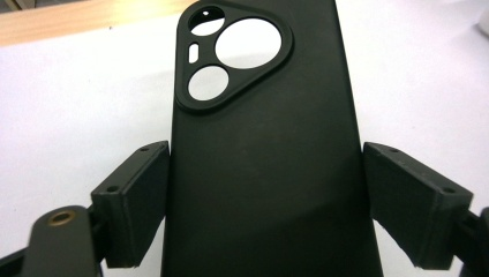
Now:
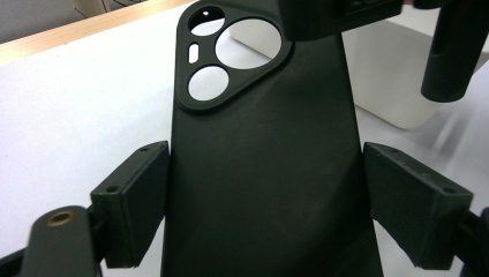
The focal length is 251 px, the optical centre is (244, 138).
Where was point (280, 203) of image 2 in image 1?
moved
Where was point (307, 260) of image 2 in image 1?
moved
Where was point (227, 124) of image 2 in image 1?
moved
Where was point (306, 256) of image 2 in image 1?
moved
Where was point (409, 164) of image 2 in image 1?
on the gripper
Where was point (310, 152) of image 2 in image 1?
moved
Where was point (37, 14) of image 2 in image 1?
out of view
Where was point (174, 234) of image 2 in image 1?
on the gripper
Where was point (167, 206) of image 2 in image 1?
on the gripper
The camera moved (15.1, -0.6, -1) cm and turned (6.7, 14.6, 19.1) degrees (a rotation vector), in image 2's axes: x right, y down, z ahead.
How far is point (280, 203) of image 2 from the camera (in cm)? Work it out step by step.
In image 1: it moved, so can't triangulate
Depth ≈ 8.6 cm
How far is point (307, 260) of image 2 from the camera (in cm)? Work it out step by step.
In image 1: it moved, so can't triangulate
Depth ≈ 8.1 cm
